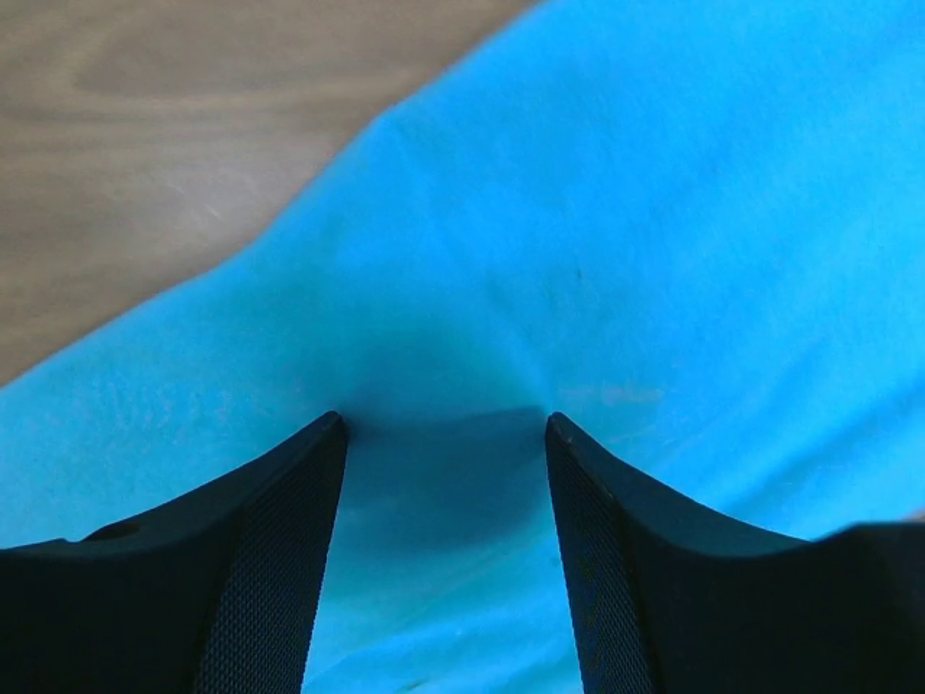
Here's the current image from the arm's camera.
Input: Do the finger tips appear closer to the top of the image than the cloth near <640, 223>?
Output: no
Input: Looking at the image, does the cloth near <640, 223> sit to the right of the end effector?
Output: yes
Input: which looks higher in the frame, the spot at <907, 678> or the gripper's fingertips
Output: the gripper's fingertips
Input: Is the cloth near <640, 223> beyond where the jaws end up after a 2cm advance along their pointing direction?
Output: yes
